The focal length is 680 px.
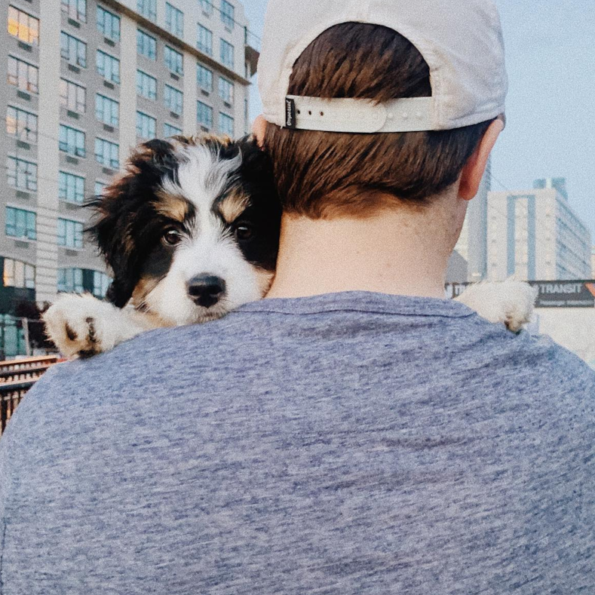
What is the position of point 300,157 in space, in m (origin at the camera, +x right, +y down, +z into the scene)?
(0.01, -0.23, 1.14)

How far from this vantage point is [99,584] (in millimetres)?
901

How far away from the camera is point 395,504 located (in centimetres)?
92

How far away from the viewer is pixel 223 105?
4424 cm

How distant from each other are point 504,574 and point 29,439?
27.1 inches

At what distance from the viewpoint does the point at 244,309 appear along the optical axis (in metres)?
1.07

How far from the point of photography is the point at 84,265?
33.9 m

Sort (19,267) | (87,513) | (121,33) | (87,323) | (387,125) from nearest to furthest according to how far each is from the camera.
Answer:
(87,513) < (387,125) < (87,323) < (19,267) < (121,33)

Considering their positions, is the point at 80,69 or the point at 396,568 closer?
the point at 396,568

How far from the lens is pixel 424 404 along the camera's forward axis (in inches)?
37.6

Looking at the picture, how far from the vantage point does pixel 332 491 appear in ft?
3.00

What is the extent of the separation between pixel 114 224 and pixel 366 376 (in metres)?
1.45

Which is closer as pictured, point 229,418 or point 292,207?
point 229,418

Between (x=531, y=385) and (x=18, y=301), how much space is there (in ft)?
107

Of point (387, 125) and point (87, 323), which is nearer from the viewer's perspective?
point (387, 125)

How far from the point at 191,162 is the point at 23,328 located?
30.8 m

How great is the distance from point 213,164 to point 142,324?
53 cm

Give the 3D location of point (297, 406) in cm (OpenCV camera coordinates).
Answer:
(0, 15, 93)

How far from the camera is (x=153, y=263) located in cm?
214

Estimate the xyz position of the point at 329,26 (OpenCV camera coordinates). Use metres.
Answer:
(0.05, -0.44, 1.10)

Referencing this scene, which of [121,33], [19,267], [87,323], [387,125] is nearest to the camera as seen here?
[387,125]

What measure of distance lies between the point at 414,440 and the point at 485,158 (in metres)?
0.58

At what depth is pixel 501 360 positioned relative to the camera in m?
1.03
